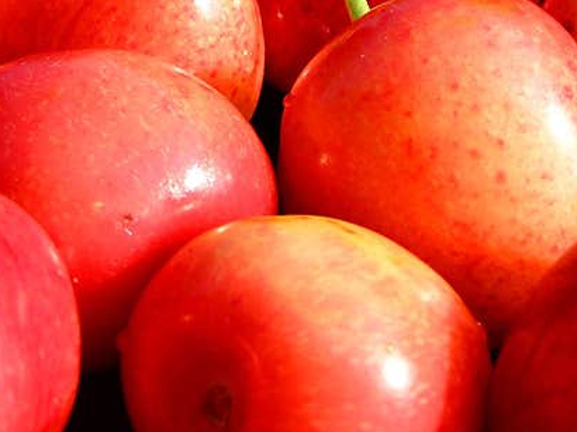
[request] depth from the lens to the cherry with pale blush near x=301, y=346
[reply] Around 14.0cm.
